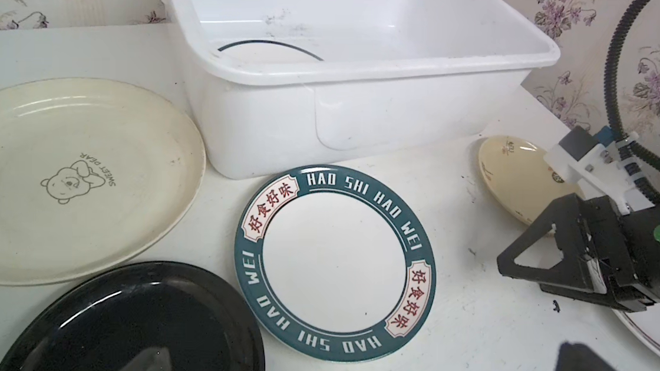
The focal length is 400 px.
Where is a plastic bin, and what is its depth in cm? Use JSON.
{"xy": [352, 47], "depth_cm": 61.6}
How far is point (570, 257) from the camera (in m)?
0.297
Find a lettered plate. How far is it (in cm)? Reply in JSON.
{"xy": [336, 268], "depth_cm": 35.1}
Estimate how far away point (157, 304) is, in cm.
28.1
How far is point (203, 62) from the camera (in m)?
0.266
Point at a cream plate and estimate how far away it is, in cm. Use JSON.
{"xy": [49, 180], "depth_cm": 32.5}
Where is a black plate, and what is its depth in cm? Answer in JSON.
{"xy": [147, 305], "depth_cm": 27.8}
